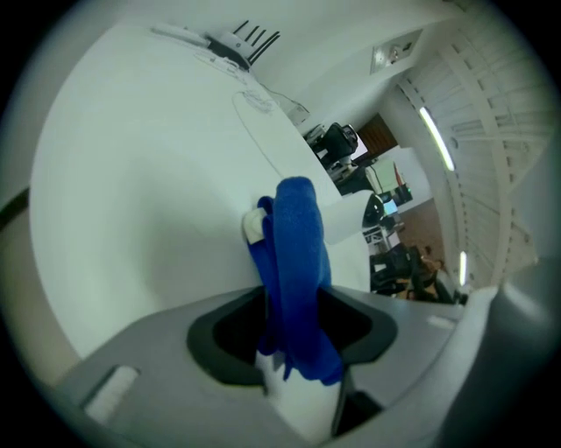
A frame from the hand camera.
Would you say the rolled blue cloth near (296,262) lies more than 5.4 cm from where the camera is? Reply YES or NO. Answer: YES
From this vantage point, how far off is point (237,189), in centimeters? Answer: 12.6 cm
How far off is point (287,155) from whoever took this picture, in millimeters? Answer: 254 mm
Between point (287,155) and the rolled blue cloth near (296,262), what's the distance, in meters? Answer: 0.237 m
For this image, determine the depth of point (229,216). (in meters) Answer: 0.107 m
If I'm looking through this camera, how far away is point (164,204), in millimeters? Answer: 70 mm
